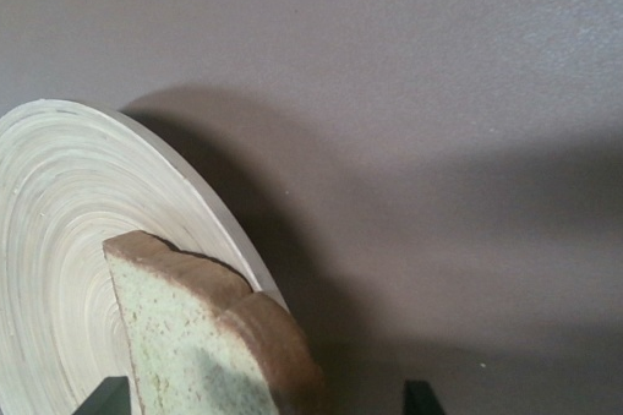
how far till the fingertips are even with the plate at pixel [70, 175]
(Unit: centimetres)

10.2

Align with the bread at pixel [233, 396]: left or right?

left

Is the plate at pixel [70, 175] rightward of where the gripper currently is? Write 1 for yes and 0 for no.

0

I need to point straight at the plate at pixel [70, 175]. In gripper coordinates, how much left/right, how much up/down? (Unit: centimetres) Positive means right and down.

[-11.4, -7.3]

